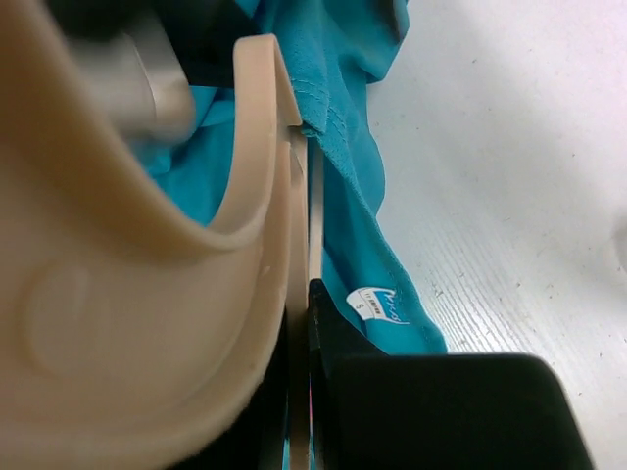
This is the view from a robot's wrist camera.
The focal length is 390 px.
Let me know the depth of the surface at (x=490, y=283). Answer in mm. Approx. 259 mm
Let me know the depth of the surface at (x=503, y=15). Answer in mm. Approx. 285 mm
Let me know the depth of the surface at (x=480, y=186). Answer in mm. Approx. 270 mm
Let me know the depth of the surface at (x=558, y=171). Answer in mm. Approx. 263 mm
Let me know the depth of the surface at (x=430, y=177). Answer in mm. Approx. 275 mm
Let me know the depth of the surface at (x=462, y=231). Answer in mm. Approx. 267 mm
